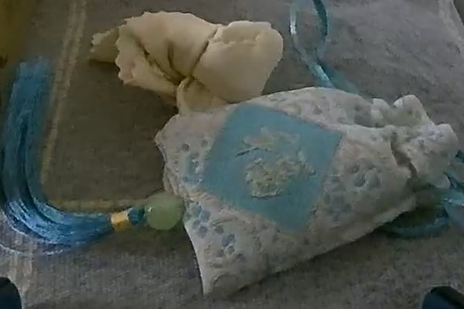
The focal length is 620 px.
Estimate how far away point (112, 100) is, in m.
0.201
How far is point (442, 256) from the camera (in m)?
0.161
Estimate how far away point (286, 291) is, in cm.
15.5
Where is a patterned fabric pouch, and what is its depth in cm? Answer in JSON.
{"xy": [278, 177], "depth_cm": 15.1}
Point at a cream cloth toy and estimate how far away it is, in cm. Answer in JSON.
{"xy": [200, 65], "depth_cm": 17.2}
